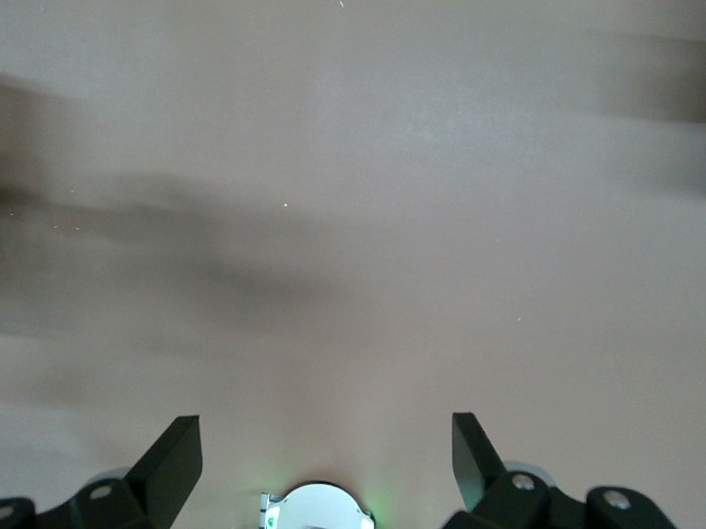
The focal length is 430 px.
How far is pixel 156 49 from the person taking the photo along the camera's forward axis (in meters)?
0.57

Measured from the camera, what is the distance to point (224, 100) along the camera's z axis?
58.3 cm

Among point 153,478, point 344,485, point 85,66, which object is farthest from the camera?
point 344,485

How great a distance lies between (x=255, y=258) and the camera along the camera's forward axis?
0.64 metres

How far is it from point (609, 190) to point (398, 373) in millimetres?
409

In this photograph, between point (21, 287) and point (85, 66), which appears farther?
point (21, 287)

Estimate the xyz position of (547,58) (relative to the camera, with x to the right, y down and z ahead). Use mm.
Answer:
(254, -274, 559)

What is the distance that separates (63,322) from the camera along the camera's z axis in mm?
671

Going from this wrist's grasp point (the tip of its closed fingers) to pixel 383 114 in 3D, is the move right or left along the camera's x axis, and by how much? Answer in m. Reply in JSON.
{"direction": "right", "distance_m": 0.048}

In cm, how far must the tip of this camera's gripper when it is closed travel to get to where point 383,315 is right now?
49.3

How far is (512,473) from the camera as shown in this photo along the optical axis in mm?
110

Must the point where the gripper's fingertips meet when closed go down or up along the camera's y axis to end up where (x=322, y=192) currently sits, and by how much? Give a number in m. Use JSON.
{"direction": "up", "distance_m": 0.165}

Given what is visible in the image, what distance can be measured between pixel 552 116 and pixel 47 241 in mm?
754

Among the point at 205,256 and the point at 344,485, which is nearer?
the point at 205,256

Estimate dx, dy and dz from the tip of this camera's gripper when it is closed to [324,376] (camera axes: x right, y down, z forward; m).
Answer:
(-0.039, 0.116, 0.518)

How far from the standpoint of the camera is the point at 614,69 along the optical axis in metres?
0.56

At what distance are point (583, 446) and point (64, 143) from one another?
3.045 ft

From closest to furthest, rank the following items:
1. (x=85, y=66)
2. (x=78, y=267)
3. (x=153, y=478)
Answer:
(x=153, y=478), (x=85, y=66), (x=78, y=267)

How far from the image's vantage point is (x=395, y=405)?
69.1 cm

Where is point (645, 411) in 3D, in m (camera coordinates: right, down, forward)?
(0.468, 0.235, 0.681)

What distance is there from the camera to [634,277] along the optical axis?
0.63 metres

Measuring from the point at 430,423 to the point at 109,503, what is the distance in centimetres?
65.7

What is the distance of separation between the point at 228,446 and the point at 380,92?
2.010 feet

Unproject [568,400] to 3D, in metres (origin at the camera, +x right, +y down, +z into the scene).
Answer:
(0.342, 0.216, 0.680)

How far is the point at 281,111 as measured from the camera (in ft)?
1.92

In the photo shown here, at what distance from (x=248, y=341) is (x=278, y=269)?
128 millimetres

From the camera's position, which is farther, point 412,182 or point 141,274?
point 141,274
